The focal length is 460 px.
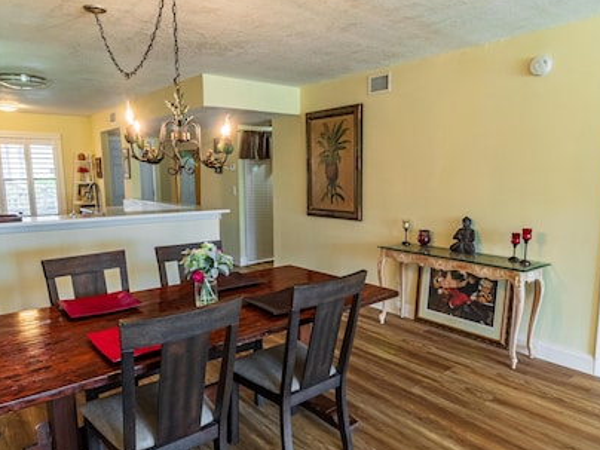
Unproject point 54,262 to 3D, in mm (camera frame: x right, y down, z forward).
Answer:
(-1323, 205, 2479)

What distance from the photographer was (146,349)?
1682 mm

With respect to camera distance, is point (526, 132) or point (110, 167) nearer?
point (526, 132)

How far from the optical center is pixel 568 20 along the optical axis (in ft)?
10.1

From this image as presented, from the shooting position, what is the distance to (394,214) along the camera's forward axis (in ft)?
14.6

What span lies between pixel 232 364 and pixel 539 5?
2724 mm

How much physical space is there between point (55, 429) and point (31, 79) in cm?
382

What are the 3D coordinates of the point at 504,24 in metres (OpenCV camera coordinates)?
(1.37, -1.34, 3.15)

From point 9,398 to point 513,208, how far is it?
133 inches

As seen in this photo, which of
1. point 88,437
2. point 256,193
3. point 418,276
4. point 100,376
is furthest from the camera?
point 256,193

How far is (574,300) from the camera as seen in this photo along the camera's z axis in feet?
10.6

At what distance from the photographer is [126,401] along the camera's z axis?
1517 mm

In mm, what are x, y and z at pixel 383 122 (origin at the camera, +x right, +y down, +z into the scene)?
(803, -968, 4427)

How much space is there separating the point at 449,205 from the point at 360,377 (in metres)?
1.74

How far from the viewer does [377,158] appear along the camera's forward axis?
178 inches

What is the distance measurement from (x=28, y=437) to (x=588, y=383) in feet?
11.3

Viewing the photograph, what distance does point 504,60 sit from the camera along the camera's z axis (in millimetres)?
3493

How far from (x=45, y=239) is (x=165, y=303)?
2.08 meters

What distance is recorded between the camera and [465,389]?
292 centimetres

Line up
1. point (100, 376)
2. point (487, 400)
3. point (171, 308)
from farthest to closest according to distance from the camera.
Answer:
point (487, 400), point (171, 308), point (100, 376)

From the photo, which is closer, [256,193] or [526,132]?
[526,132]

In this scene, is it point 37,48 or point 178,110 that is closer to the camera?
point 178,110

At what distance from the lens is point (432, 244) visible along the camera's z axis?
13.5ft
